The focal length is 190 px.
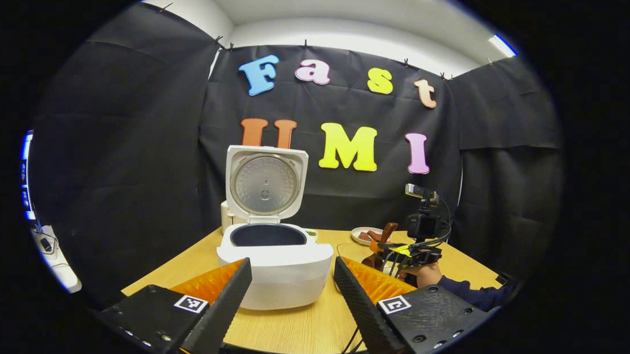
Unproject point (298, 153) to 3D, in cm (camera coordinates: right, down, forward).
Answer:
(-4.3, -7.2, 48.0)

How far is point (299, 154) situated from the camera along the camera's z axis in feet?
1.586

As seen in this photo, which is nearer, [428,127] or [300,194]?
[300,194]

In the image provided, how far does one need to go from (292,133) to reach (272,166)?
0.515 metres

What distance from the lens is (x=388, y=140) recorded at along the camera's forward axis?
3.192 ft

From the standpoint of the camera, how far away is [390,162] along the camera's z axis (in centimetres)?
97.7

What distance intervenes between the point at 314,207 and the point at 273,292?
0.698 metres

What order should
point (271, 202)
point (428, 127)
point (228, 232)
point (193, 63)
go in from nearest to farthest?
1. point (228, 232)
2. point (271, 202)
3. point (193, 63)
4. point (428, 127)

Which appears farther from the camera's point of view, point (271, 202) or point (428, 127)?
point (428, 127)

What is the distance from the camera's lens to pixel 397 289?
82 millimetres

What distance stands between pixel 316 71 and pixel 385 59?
0.541 metres

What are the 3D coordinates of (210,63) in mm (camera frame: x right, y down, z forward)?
(-624, -819, 767)

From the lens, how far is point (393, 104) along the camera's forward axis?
0.964 meters

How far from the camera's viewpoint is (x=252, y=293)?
0.237 m

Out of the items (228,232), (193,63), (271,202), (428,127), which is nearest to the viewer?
(228,232)

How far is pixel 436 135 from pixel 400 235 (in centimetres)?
76.2

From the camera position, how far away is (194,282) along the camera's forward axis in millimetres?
77

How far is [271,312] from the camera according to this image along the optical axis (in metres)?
0.257

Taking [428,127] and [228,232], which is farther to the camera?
[428,127]

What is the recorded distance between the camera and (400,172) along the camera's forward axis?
981 millimetres

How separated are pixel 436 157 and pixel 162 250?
1.683 metres

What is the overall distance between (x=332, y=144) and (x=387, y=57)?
2.957 feet

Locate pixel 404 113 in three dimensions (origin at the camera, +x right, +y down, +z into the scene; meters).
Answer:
(0.561, -0.446, 0.967)
